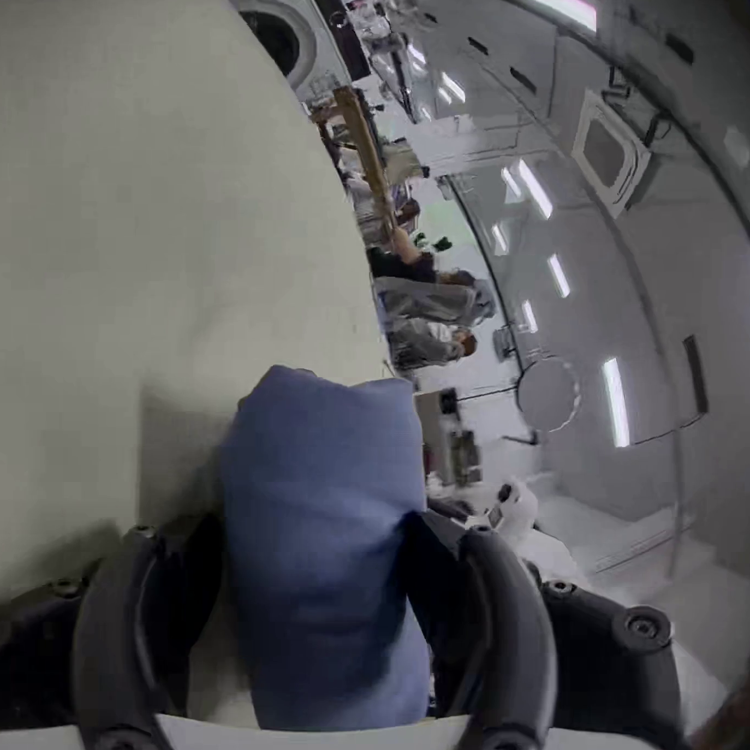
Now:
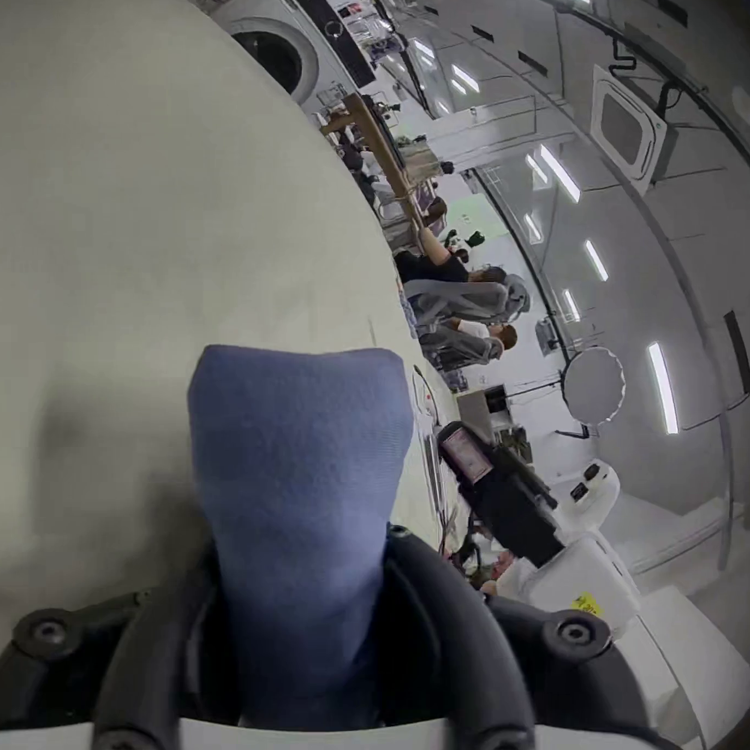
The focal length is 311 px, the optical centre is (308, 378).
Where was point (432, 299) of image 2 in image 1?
[399, 297]
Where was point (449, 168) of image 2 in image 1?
[427, 172]
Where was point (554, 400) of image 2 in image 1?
[506, 406]
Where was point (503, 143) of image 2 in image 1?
[481, 154]
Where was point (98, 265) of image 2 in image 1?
[87, 180]
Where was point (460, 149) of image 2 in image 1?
[438, 155]
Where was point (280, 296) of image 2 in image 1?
[277, 265]
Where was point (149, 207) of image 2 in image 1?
[153, 134]
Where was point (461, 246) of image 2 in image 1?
[428, 250]
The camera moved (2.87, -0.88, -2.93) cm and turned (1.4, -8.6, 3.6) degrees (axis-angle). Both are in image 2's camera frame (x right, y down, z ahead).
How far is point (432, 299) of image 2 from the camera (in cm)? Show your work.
In image 1: (399, 297)
Lens distortion: too large to triangulate
Depth ≈ 146.5 cm
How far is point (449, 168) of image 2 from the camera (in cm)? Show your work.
In image 1: (427, 172)
Lens distortion: too large to triangulate
Depth ≈ 332.9 cm
